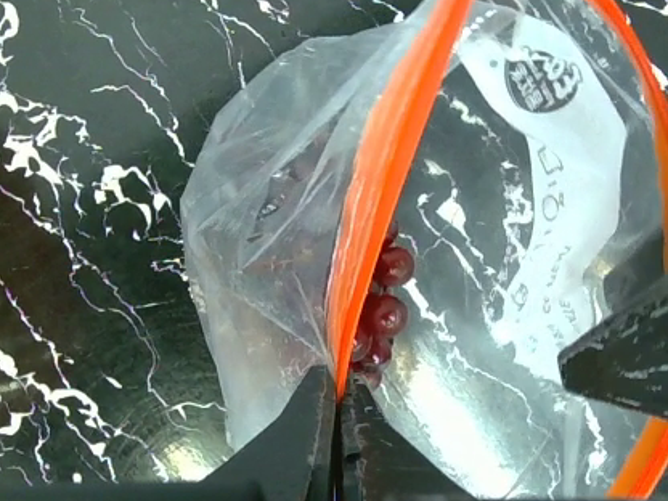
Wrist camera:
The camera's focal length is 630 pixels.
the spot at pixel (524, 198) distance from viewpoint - 15 in
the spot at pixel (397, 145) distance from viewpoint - 5 in
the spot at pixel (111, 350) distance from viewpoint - 14 in
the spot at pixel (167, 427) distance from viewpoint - 14 in
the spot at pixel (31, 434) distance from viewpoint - 14 in
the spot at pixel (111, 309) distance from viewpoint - 14 in
